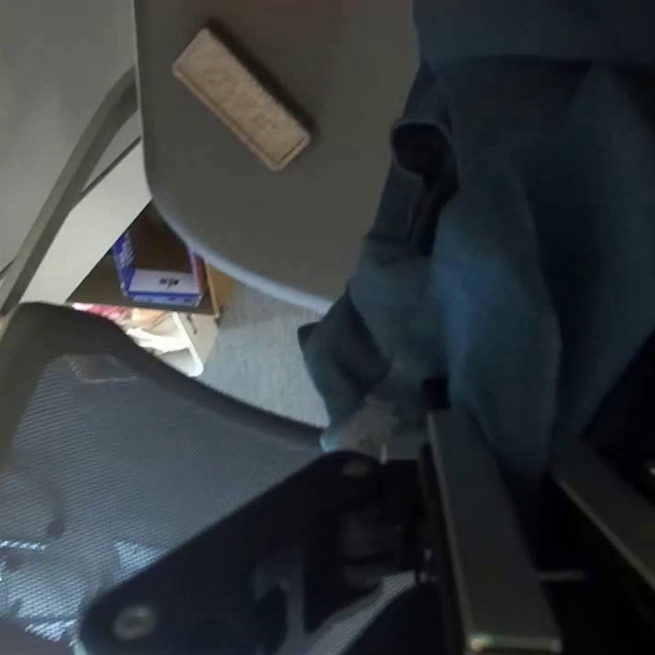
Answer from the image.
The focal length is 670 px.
**Question:** Which way does the oblong block @ (242, 100) need to move relative to the camera to reach the blue-and-white carton @ (158, 274), farther or closer?
**Answer:** farther

**Question:** Does the oblong block @ (242, 100) measure more than 3 centimeters in width? True or false?
**Answer:** true

**Question:** Which direction in the image, down or up, should the blue-and-white carton @ (158, 274) be moved toward the oblong block @ (242, 100)?
**Answer:** up

